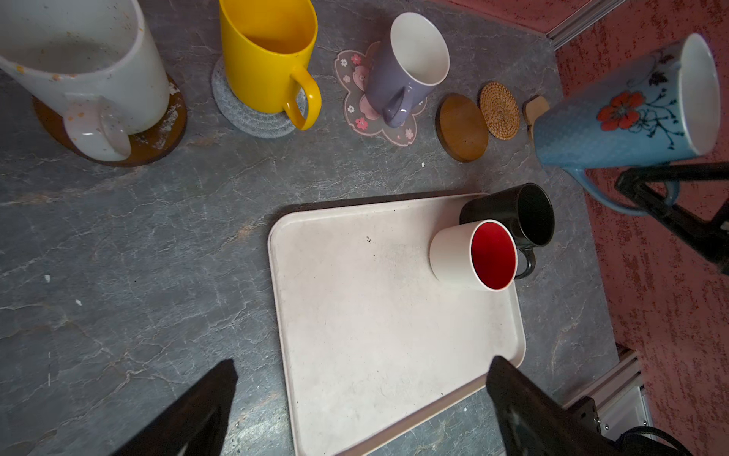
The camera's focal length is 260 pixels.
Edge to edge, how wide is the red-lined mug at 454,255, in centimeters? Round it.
approximately 8 cm

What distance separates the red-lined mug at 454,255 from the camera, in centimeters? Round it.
approximately 33 cm

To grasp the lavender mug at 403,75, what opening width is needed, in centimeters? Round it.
approximately 8 cm

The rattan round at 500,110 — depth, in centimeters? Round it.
approximately 49 cm

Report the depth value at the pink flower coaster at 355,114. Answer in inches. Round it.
approximately 14 in

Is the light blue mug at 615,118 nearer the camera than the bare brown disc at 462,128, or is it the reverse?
the light blue mug

